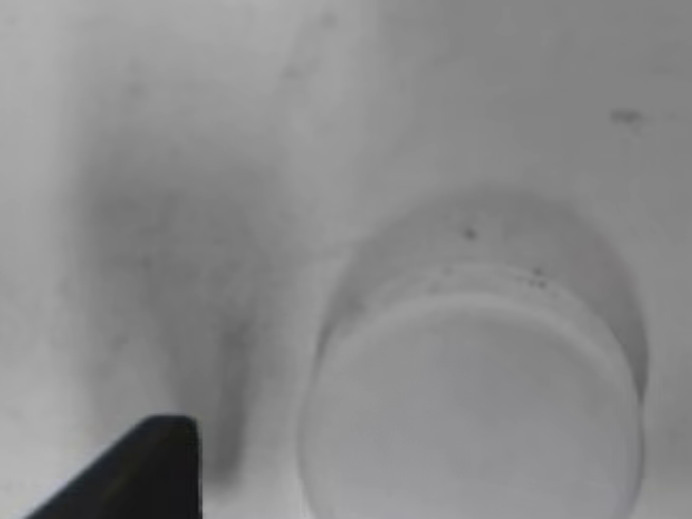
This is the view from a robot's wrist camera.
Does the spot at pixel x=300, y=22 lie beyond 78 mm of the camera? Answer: yes
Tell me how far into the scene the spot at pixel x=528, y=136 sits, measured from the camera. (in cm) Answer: It's roughly 11.1 cm from the lens.
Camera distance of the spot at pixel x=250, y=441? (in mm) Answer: Approximately 129 mm.
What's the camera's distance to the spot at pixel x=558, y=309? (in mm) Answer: Depth: 115 mm.
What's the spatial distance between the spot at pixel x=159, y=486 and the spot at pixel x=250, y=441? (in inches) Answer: ~0.9 in
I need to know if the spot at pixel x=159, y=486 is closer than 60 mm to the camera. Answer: no
